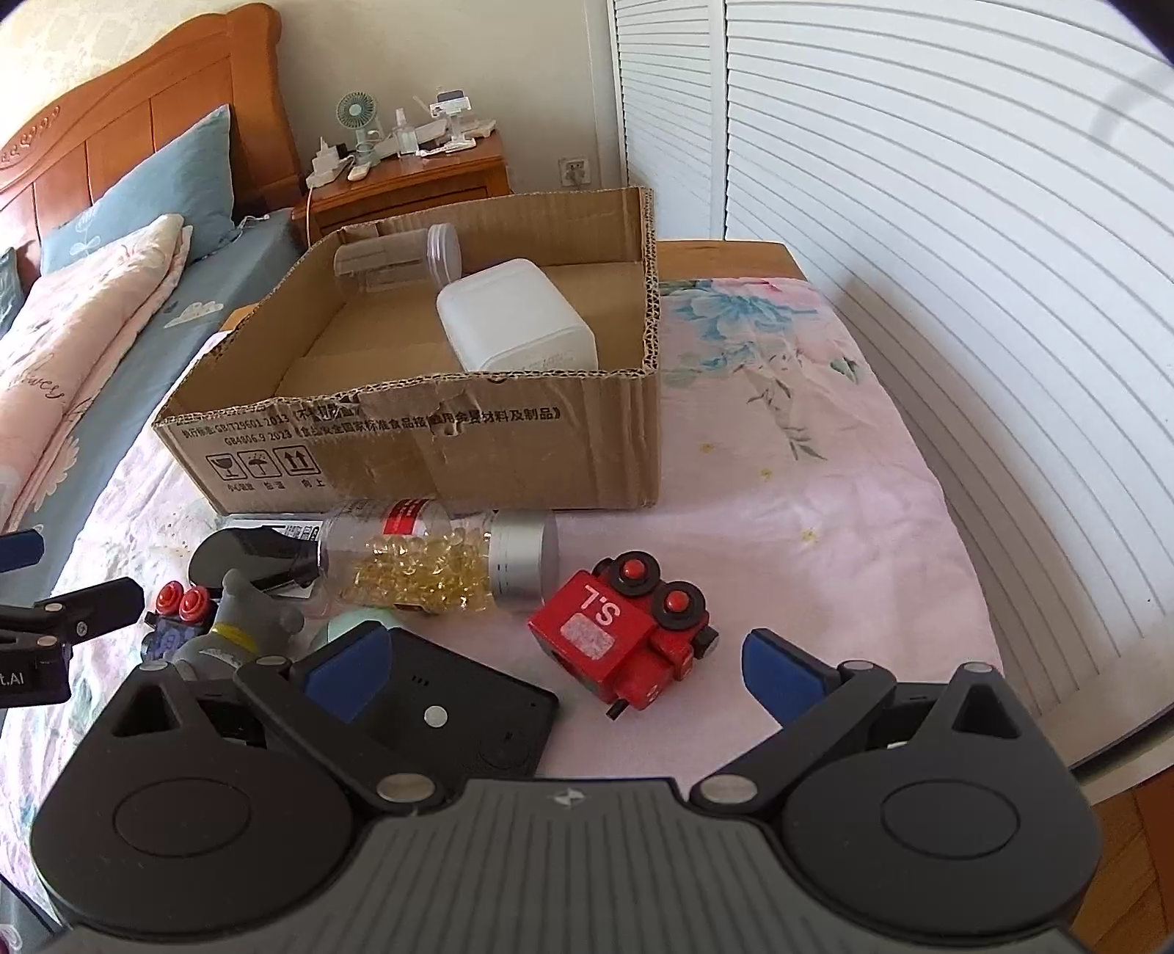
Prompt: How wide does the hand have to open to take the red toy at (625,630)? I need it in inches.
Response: Roughly 2.1in

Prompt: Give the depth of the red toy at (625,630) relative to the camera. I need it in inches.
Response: Roughly 7.2in

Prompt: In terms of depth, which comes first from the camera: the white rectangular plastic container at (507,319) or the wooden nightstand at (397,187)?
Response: The white rectangular plastic container

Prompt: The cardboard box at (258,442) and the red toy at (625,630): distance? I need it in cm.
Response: Roughly 18.4cm

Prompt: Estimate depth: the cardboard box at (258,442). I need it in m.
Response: Roughly 0.225m

